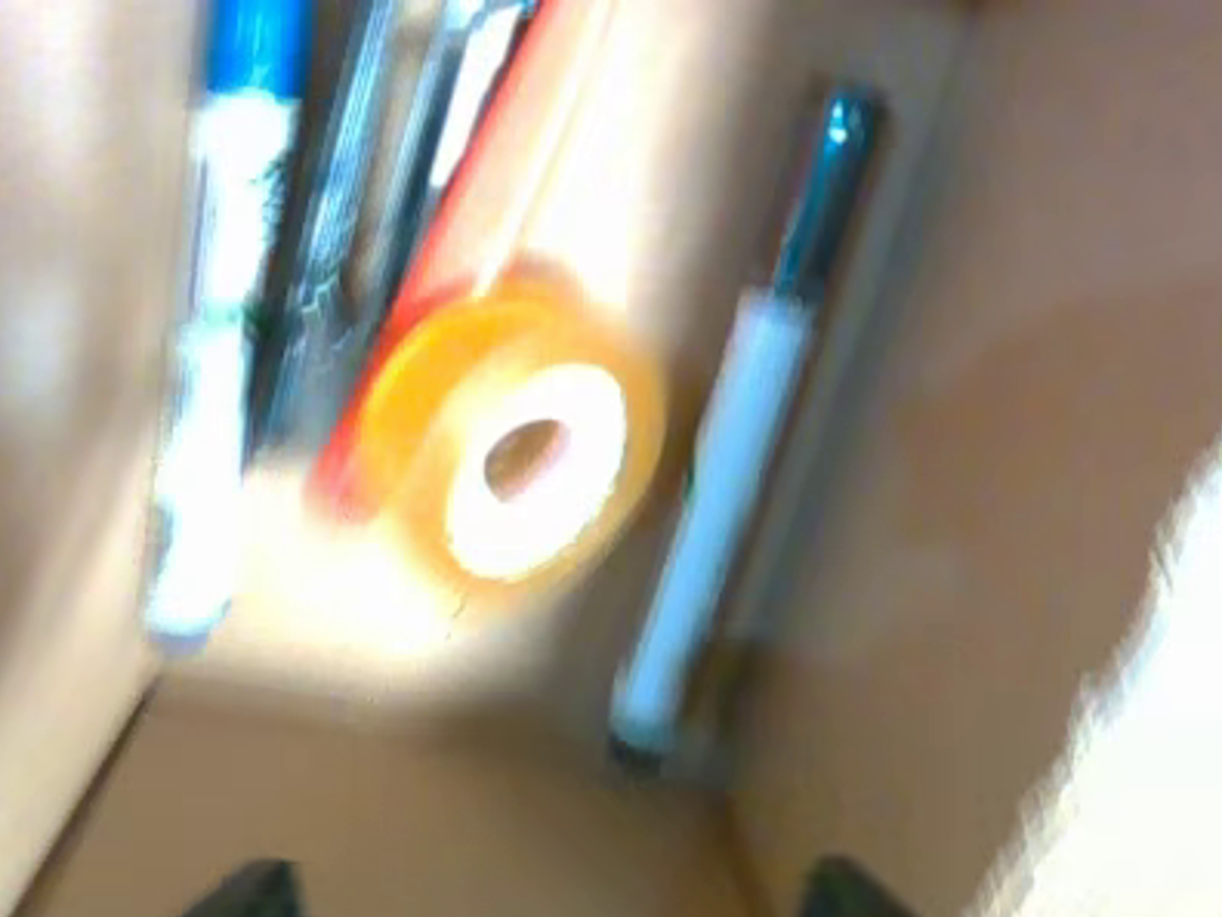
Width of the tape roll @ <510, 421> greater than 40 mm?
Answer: yep
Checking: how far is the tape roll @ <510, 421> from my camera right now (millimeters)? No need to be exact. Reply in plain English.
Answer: Depth: 183 mm.
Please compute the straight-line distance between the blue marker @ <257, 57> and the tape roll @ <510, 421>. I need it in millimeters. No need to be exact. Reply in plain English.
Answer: approx 72 mm
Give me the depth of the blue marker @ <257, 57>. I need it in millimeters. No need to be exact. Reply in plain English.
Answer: Roughly 161 mm from the viewpoint.
